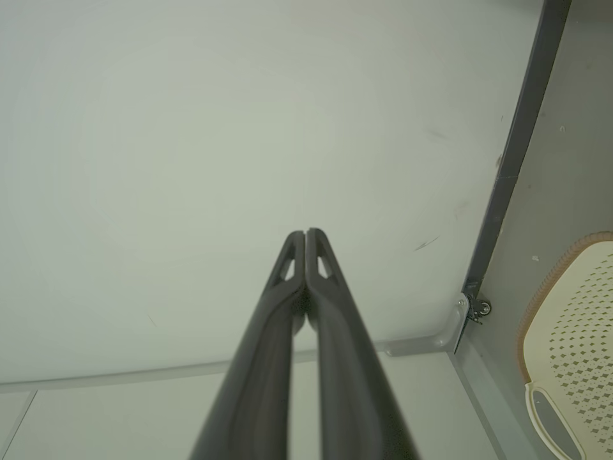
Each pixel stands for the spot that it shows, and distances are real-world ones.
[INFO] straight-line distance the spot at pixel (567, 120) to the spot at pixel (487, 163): 13 centimeters
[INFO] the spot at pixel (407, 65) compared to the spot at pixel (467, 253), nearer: the spot at pixel (407, 65)
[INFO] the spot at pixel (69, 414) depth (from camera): 69 centimeters
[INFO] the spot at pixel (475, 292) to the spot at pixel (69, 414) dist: 101 centimeters
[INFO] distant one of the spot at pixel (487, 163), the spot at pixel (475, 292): the spot at pixel (475, 292)
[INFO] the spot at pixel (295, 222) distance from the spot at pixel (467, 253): 40 centimeters
